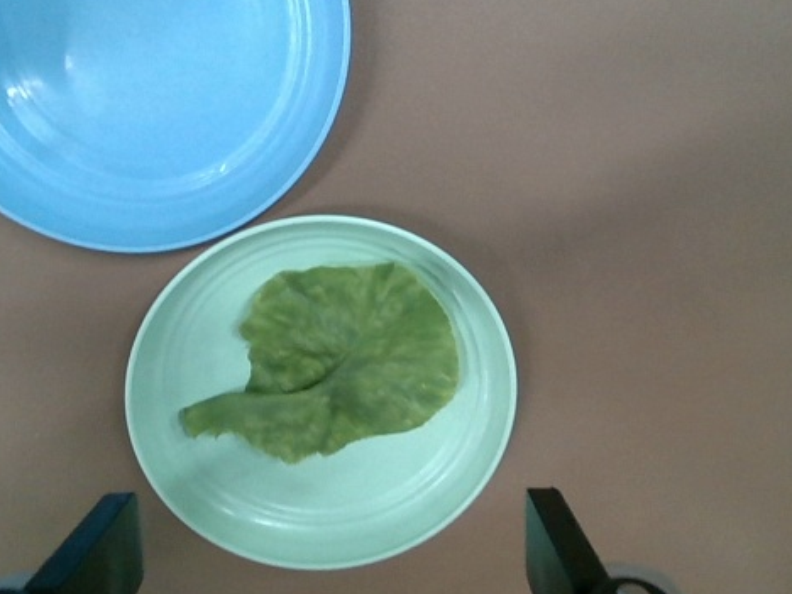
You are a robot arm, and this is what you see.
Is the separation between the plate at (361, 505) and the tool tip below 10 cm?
no
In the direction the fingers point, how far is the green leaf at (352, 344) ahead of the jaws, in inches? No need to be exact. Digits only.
7
